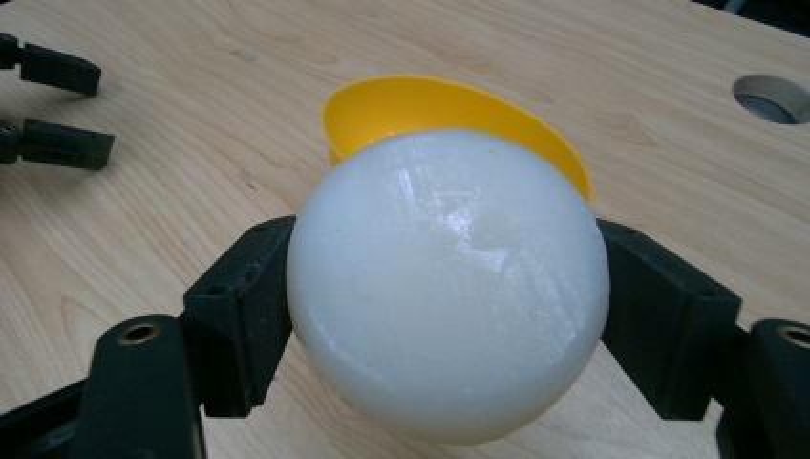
**Estimate depth: the white ball.**
Roughly 2.9 inches.

**the white ball, width**
2.4 inches wide.

